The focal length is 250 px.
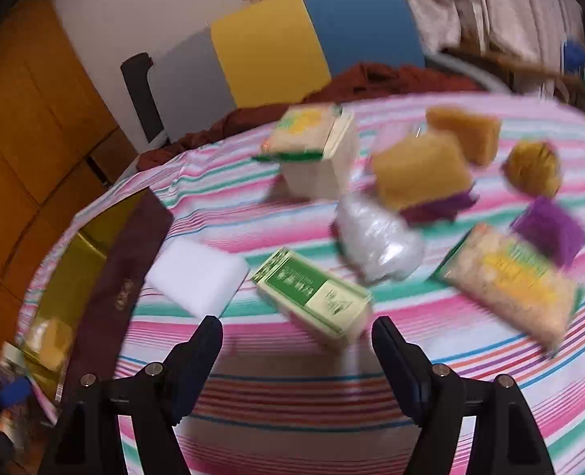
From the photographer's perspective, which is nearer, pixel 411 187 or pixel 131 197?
pixel 411 187

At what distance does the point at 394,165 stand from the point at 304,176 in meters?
0.092

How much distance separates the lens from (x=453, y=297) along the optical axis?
0.126 metres

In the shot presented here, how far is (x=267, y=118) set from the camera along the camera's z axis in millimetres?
433

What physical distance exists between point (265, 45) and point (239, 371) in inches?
38.36

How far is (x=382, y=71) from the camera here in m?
0.469

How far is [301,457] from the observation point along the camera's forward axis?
92 millimetres

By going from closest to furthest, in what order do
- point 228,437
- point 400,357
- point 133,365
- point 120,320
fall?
point 400,357
point 228,437
point 133,365
point 120,320

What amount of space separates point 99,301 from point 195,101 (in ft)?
3.159

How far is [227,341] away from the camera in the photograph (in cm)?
15.6

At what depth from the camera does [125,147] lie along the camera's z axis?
1231 millimetres

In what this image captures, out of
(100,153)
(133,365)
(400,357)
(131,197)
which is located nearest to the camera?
(400,357)

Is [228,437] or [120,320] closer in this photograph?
[228,437]

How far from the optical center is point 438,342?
112 millimetres

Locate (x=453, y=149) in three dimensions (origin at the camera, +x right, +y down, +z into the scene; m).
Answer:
(0.098, -0.056, 0.121)

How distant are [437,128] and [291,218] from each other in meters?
0.180

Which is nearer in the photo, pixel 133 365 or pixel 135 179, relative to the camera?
pixel 133 365

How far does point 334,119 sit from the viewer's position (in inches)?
8.54

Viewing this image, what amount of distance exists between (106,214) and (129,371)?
28.0cm

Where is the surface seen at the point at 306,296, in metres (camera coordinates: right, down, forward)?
(0.008, 0.031, 0.128)

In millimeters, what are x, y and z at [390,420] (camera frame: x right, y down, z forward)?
(50, 92, 93)

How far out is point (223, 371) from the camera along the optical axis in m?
0.141

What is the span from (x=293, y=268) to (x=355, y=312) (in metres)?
0.047
